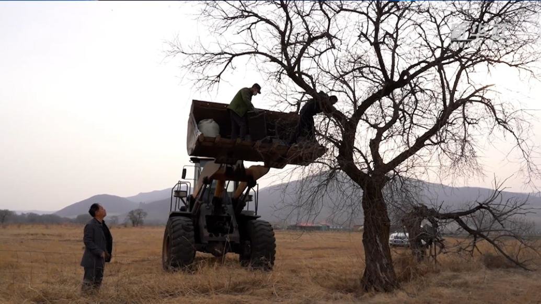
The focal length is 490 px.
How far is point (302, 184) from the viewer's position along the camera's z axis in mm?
7770

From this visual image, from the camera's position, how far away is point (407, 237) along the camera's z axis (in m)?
10.1

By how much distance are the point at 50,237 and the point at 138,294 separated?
907 inches

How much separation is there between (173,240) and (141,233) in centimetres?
2893

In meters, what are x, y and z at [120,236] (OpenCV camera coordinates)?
(-9.86, 5.58, 32.06)

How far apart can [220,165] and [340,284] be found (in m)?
3.59

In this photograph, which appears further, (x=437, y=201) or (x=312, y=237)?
(x=312, y=237)

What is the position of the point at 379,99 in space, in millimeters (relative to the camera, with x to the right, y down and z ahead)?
(1937, -931, 8648)

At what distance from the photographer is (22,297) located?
738 centimetres

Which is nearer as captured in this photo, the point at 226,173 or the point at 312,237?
the point at 226,173

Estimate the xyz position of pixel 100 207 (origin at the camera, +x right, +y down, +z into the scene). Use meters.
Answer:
(-2.75, 0.89, 7.87)

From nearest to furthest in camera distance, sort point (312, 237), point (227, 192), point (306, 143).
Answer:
point (306, 143), point (227, 192), point (312, 237)

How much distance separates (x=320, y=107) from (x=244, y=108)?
168 centimetres

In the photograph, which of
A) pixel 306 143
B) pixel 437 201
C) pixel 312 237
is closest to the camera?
pixel 306 143

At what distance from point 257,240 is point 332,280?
279cm

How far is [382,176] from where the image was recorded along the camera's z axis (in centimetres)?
809

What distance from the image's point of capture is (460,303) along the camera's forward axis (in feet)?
24.1

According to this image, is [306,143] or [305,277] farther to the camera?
[305,277]

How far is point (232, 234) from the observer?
11.5 metres

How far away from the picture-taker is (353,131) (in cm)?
821

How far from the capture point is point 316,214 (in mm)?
8078

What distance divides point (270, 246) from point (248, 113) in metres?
3.70

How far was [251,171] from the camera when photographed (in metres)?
10.9
